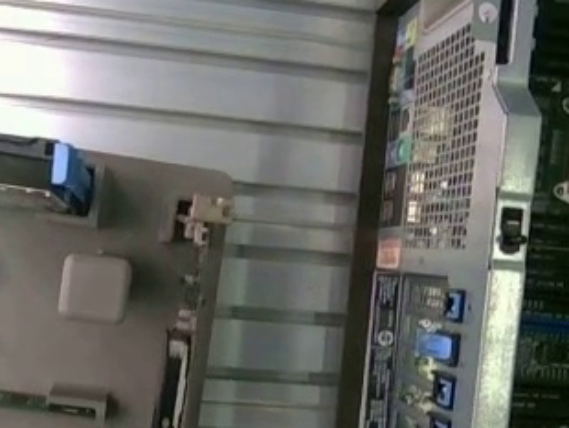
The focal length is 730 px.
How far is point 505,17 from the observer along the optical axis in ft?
1.123

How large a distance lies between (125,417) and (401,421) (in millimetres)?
173

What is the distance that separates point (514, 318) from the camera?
320mm

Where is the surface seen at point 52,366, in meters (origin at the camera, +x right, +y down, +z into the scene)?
(-0.145, 0.095, 0.435)

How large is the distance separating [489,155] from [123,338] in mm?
245

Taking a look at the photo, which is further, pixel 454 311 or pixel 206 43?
pixel 206 43

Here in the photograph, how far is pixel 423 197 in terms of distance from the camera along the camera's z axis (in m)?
0.410

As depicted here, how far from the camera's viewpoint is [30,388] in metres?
0.432

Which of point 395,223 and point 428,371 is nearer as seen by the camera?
point 428,371

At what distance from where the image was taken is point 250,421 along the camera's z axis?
46.5 cm

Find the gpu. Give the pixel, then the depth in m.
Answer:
(171, 390), 0.376 m

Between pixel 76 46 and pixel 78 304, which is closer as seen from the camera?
pixel 78 304

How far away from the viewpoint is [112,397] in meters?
0.442

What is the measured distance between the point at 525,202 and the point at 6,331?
30.6 cm

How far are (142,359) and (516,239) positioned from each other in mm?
241

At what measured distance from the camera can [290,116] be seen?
18.85 inches

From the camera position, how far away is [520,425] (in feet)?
1.568

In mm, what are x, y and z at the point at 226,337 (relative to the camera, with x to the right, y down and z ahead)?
(-38, 80, 465)
